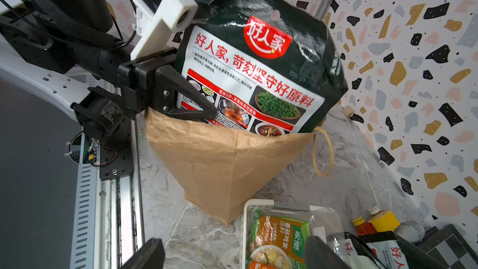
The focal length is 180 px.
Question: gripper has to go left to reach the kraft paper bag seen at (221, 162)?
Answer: Yes.

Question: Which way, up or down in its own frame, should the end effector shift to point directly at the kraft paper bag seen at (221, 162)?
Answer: Down.

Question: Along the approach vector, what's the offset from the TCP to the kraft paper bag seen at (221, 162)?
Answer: 13.1 cm.

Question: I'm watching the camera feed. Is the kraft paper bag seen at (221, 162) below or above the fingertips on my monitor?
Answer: Above.

